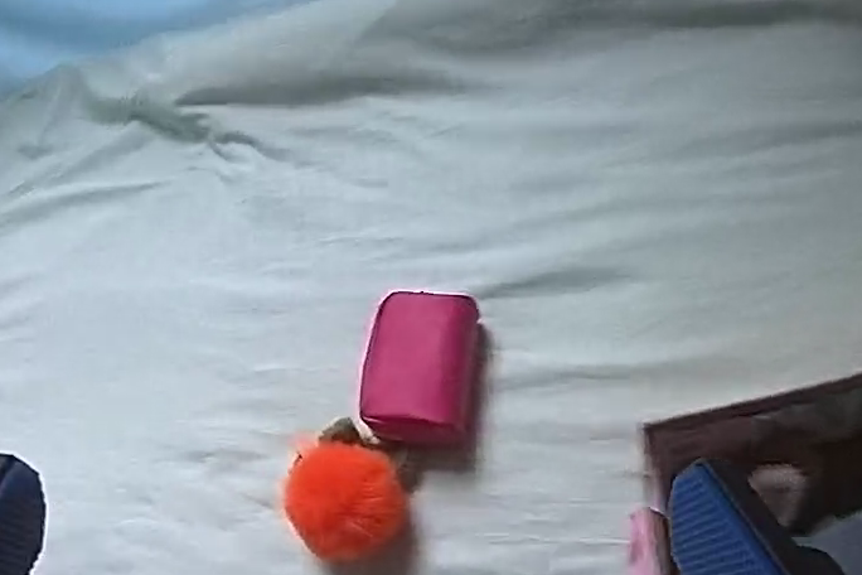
the orange fluffy ball at column 344, row 493 - width	0.072m
farther item, the pale green sheet at column 715, row 146 vs the orange fluffy ball at column 344, row 493	the pale green sheet
the pink leather pouch at column 421, row 357 width	0.075m
the pale green sheet at column 715, row 146 / the pink leather pouch at column 421, row 357 distance	0.283m
